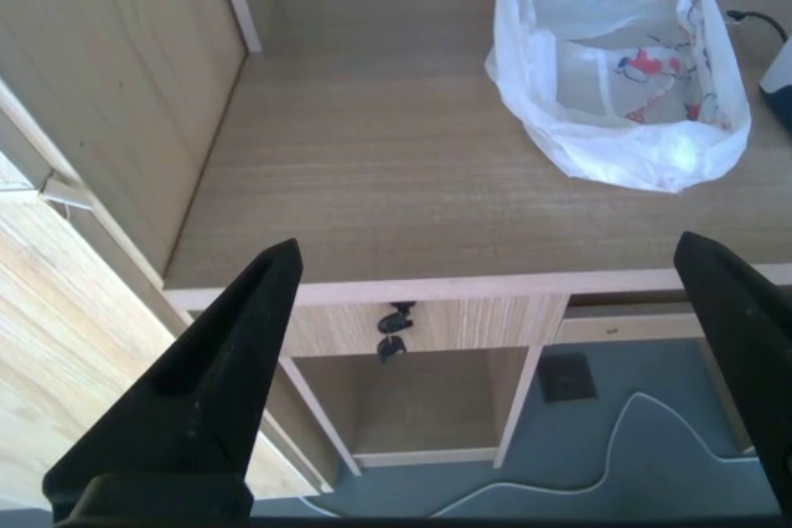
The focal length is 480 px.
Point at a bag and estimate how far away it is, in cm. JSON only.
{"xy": [619, 88], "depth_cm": 49.2}
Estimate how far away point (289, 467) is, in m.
0.714
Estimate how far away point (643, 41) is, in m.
0.524
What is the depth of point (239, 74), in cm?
51.4
